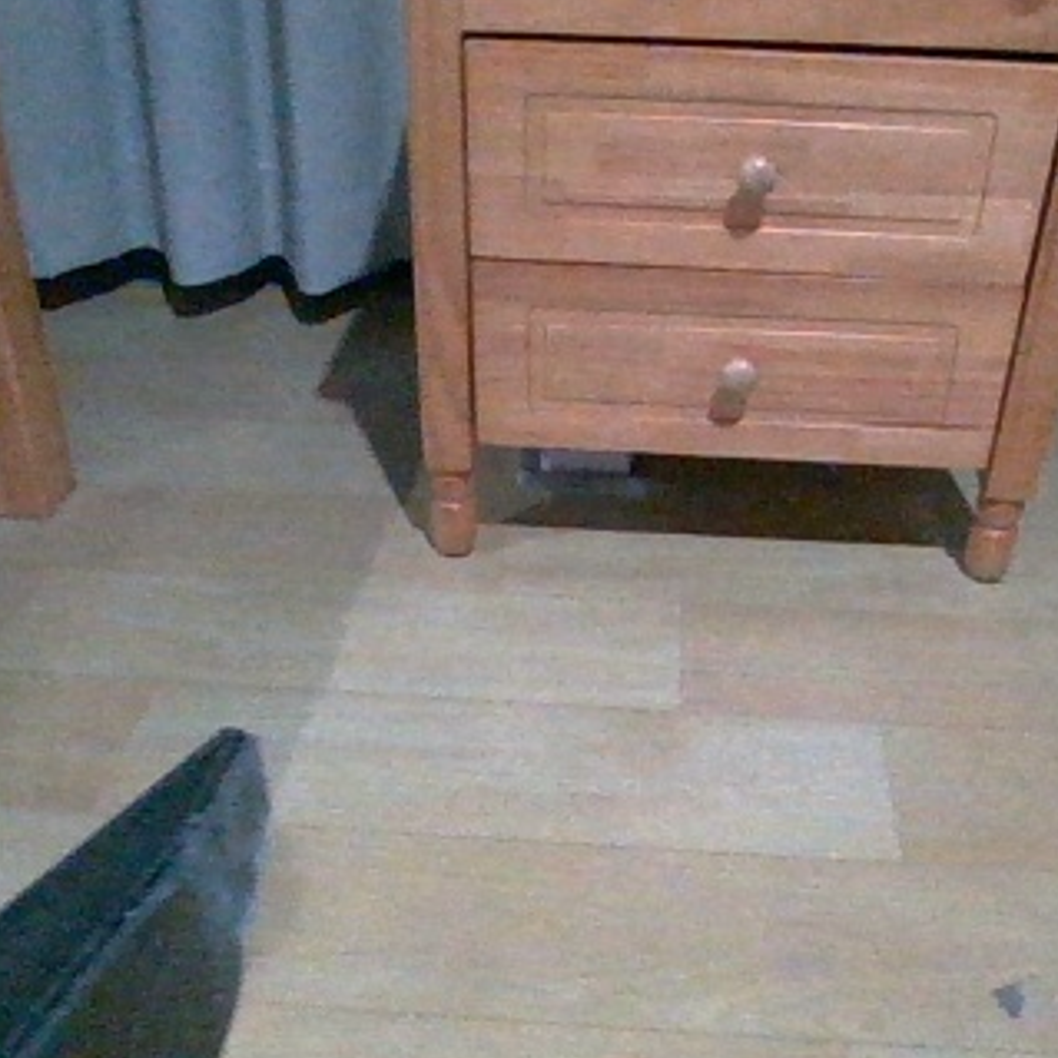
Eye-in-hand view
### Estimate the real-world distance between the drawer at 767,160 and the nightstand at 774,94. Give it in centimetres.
About 4.1 cm

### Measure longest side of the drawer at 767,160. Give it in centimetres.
About 36.7 cm

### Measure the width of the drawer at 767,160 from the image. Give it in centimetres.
About 13.9 cm

